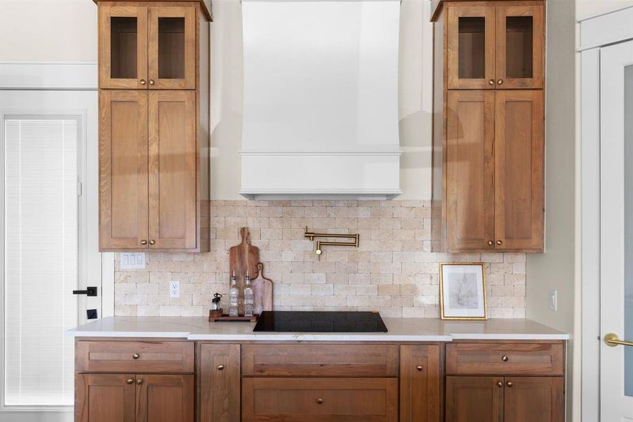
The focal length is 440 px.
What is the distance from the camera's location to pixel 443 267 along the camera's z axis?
8.80ft

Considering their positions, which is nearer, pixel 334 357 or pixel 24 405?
pixel 334 357

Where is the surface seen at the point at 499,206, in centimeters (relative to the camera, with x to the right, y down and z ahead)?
(101, -2, 242)

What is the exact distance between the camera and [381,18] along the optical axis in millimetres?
2325

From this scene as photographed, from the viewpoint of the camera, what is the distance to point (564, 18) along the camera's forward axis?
225cm

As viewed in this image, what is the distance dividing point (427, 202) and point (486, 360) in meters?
0.96

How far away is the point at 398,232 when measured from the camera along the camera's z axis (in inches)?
107

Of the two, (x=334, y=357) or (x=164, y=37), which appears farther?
(x=164, y=37)

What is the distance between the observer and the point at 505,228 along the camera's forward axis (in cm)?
242

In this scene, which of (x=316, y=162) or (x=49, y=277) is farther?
(x=49, y=277)

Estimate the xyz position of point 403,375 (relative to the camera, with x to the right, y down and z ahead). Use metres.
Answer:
(0.43, 0.82, 2.19)

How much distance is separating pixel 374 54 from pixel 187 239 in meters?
1.43

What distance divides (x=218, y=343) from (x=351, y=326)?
0.69 m

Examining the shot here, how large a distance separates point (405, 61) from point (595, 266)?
155 cm

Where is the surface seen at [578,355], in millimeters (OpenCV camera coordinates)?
(1285, 711, 2162)

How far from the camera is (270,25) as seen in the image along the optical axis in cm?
232

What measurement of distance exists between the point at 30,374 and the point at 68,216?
0.99 metres

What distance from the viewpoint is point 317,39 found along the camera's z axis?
7.61 ft

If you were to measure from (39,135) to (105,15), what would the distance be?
0.86 m

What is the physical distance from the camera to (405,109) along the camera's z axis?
107 inches

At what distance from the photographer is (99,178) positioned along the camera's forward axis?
2443 mm
